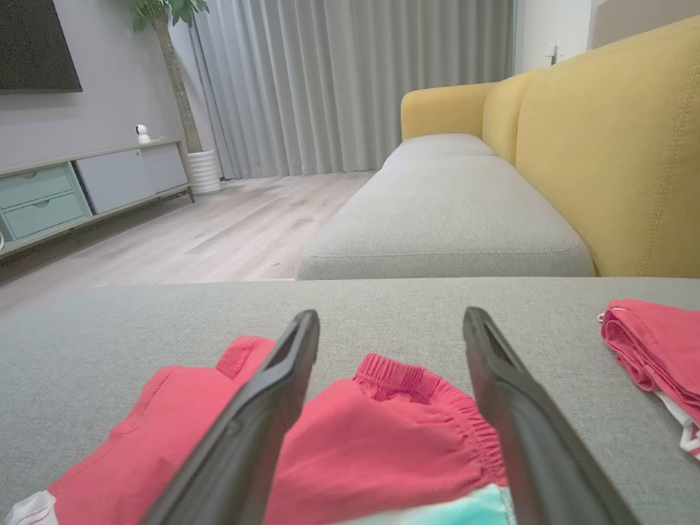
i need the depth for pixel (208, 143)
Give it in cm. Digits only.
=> 388.7
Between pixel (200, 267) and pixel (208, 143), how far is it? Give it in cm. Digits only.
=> 263.1
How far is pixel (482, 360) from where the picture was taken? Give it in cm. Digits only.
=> 8.2
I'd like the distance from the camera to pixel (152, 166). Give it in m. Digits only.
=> 2.732
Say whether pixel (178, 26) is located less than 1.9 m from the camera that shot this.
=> no
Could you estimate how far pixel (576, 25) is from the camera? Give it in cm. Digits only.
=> 160.0
